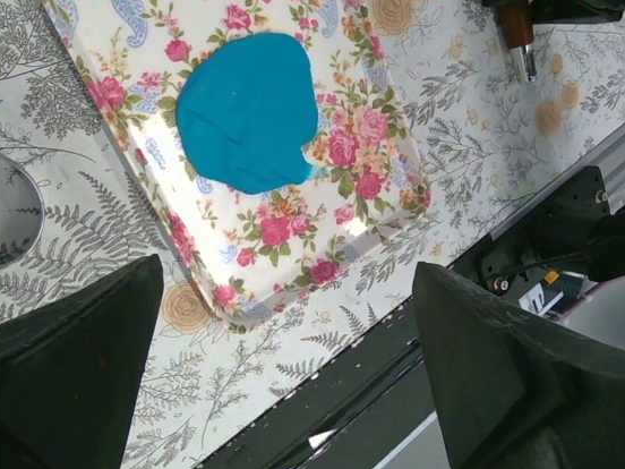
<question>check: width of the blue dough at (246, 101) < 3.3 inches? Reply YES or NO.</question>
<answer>NO</answer>
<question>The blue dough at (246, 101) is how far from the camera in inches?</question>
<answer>13.8</answer>
